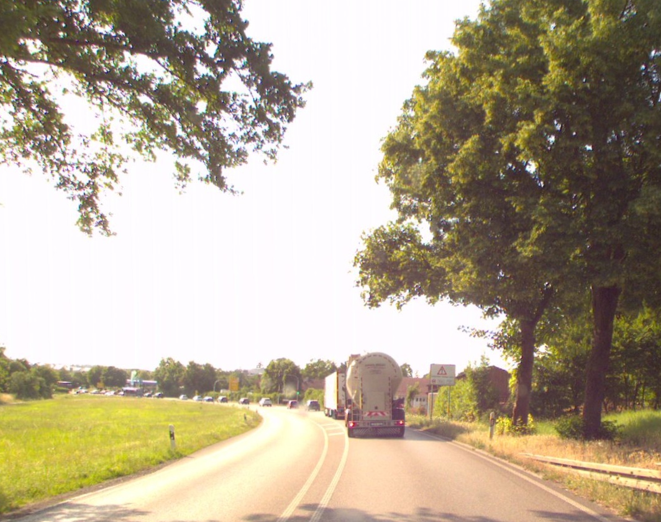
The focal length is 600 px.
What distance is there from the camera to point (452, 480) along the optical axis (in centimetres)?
1084

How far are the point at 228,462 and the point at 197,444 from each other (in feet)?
22.9

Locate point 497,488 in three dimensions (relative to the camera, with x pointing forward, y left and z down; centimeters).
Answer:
(978, -295, 388)

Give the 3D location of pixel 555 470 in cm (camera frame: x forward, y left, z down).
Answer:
(1106, -451, 405)

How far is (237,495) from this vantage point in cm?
980

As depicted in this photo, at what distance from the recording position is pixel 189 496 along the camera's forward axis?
388 inches

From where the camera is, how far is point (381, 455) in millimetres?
16779

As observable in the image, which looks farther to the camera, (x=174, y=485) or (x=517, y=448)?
(x=517, y=448)

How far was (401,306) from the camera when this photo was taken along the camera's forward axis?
23.1m

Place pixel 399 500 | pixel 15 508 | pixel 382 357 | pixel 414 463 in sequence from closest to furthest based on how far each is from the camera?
pixel 399 500
pixel 15 508
pixel 414 463
pixel 382 357

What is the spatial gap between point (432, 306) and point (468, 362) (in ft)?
40.2

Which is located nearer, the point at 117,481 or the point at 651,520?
the point at 651,520

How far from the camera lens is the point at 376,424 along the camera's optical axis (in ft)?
82.0

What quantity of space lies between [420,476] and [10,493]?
24.6ft

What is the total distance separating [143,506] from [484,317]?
17.6 metres

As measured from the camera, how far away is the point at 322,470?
43.2ft

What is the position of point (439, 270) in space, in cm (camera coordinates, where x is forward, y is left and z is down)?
(1786, -330, 31)

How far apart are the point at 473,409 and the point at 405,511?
2799 centimetres

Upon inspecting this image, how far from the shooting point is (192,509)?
8.56 meters

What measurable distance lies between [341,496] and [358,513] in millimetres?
1471

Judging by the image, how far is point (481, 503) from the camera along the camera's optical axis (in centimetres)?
830

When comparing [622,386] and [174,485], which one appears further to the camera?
[622,386]

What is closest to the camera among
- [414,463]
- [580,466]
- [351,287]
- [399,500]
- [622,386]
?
[399,500]
